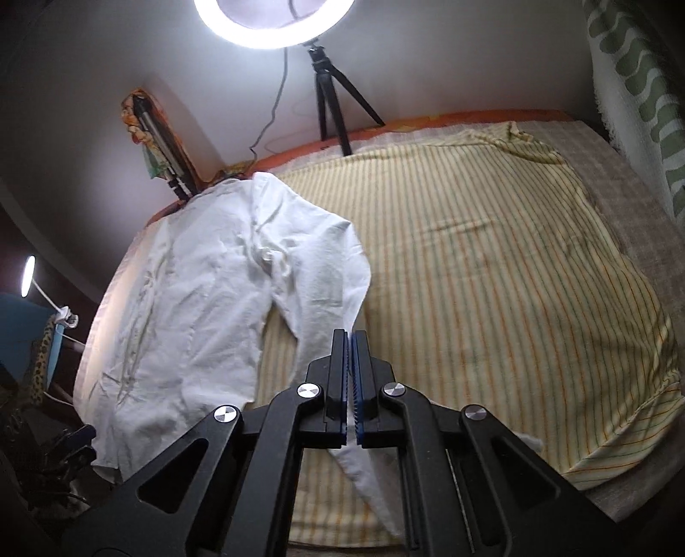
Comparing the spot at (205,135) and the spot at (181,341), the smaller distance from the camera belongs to the spot at (181,341).
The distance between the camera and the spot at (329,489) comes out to 155 millimeters.
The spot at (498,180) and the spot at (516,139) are 137 millimeters apart.
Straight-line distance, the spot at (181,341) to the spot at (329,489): 242 millimeters.
